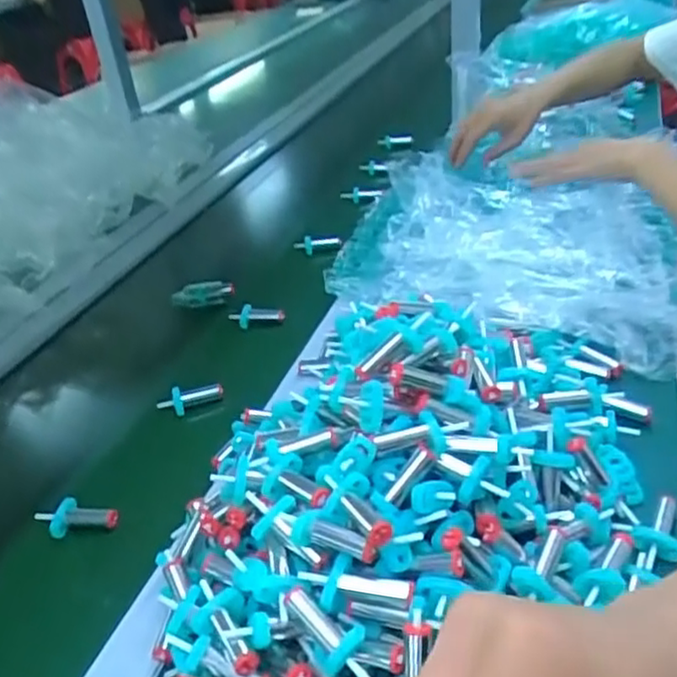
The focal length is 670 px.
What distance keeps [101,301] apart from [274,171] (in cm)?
70.1

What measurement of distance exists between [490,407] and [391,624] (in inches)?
6.10

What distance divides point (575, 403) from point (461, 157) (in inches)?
18.88

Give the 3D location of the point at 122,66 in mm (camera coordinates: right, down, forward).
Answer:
(-432, -544, 1349)

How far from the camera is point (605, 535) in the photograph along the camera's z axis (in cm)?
43.5

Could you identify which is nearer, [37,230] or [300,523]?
[300,523]

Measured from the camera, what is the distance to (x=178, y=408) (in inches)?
24.05

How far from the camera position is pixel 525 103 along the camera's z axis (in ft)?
3.077

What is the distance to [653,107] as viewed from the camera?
1.163 metres

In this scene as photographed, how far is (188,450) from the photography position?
0.636 meters

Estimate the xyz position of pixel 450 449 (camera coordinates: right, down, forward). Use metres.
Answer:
(0.070, 0.069, 0.418)

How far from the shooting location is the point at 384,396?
431 mm

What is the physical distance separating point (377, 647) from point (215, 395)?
321 mm

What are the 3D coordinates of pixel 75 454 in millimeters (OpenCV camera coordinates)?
(-321, 141, 824)

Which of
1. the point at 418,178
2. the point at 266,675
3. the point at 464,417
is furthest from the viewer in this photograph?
the point at 418,178

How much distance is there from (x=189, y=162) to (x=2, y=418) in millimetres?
576

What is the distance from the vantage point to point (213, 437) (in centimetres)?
62.8

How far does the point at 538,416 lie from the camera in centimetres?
48.3

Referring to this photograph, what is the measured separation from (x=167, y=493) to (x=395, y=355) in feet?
1.082

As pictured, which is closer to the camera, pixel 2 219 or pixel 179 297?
pixel 179 297

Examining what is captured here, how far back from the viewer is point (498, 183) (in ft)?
2.816

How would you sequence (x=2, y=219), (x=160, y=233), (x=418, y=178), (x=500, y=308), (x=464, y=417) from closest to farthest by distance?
(x=464, y=417) < (x=500, y=308) < (x=418, y=178) < (x=2, y=219) < (x=160, y=233)
